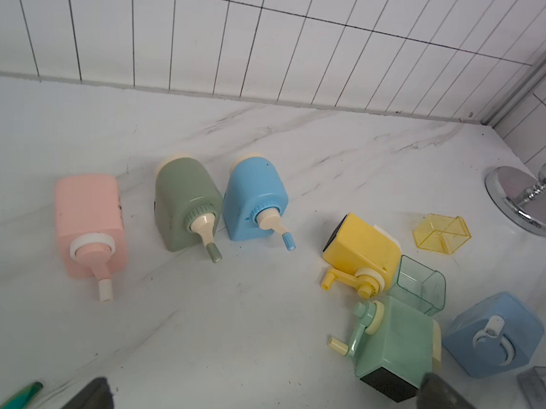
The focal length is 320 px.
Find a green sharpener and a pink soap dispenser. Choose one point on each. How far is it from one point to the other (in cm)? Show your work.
Green sharpener: at (187, 195), depth ≈ 30.6 cm
Pink soap dispenser: at (89, 211), depth ≈ 27.2 cm
Offset in the image plane ≈ 7.8 cm
Depth offset = 30.6 - 27.2 = 3.4 cm
Straight-line distance = √(offset in the image plane² + depth offset²) = √(7.8² + 3.4²) = 8.5 cm
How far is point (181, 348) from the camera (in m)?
0.302
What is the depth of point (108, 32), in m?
0.464
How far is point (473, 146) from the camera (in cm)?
71.7
